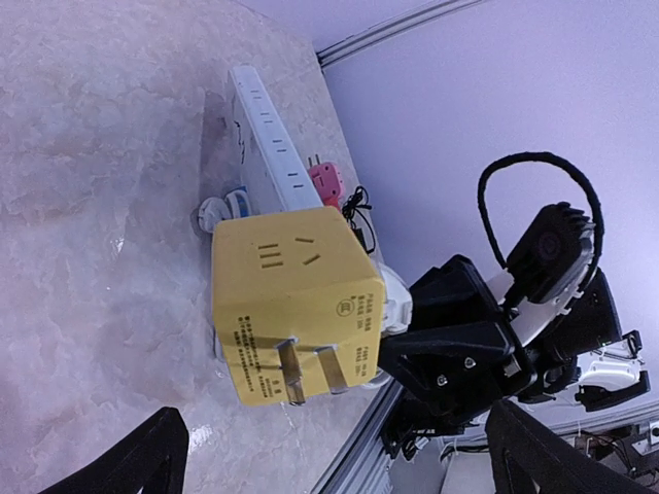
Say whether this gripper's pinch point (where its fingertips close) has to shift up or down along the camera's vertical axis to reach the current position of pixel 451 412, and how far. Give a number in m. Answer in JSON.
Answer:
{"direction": "down", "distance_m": 0.052}

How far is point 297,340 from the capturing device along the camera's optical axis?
121 mm

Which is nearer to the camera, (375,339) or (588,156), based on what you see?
(375,339)

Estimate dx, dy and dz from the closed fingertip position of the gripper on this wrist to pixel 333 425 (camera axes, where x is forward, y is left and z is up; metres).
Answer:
(0.364, -0.002, -0.192)

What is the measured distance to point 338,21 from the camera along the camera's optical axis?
2.164 feet

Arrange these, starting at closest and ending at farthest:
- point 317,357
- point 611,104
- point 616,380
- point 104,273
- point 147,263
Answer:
point 317,357 → point 104,273 → point 147,263 → point 616,380 → point 611,104

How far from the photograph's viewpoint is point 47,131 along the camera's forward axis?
0.216 metres

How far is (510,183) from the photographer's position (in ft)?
2.223

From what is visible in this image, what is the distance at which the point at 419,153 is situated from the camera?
2.470 ft

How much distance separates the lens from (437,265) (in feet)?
2.530

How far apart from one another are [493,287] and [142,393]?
275 mm

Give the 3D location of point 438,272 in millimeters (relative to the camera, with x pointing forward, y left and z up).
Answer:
(234, -71, -16)

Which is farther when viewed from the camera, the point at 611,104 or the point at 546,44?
the point at 546,44

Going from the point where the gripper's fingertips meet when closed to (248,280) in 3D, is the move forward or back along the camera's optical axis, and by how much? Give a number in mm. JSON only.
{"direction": "forward", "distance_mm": 22}

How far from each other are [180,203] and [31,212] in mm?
151

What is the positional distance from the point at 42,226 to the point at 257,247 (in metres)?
0.196

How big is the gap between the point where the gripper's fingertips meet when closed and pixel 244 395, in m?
0.051

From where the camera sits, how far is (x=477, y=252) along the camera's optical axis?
2.387ft

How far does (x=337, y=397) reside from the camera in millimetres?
485

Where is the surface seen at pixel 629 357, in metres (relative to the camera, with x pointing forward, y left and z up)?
(0.342, -0.384, -0.141)

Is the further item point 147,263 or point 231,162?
point 231,162

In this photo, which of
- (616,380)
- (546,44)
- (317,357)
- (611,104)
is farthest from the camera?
(546,44)

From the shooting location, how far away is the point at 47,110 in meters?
0.216

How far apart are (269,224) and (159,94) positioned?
28.3cm

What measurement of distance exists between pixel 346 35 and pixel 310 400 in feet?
2.450

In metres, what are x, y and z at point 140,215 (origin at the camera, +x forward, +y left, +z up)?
(0.287, 0.165, 0.028)

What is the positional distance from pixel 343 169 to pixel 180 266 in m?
0.444
